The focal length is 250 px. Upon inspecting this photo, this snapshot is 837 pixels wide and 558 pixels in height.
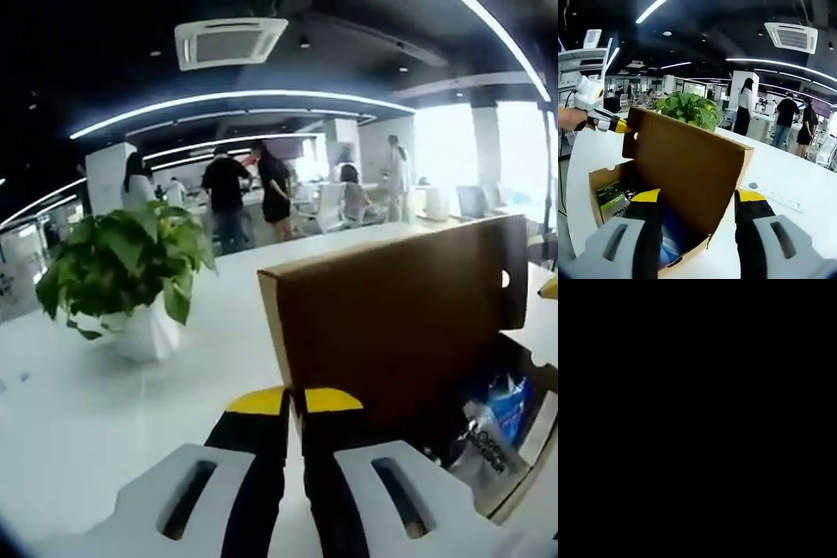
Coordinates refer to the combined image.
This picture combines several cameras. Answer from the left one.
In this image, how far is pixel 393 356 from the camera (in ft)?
0.493

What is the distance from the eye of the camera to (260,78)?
3.055 metres

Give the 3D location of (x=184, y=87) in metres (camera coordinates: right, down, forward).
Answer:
(-1.540, -2.958, 2.757)

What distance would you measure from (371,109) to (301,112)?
5.582ft

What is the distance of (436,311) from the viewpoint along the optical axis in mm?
159

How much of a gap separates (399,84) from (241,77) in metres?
2.969

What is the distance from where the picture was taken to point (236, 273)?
2.610 ft

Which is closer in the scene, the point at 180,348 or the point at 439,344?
the point at 439,344

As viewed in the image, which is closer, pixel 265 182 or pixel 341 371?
pixel 341 371

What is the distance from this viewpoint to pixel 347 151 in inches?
137.12

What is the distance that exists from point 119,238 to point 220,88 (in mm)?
4281

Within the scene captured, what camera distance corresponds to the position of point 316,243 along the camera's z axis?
99.2 centimetres

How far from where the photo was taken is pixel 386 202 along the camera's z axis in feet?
11.589

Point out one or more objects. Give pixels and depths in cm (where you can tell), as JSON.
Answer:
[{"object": "lid", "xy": [391, 314], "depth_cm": 14.2}, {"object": "potted green plant", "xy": [124, 261], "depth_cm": 27.0}, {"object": "table", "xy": [65, 407]}]

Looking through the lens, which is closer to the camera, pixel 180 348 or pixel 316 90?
pixel 180 348

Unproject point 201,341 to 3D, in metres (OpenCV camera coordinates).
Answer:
(-0.160, 0.128, 0.479)

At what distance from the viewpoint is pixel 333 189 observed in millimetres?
2582

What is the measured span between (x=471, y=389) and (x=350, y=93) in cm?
541.9
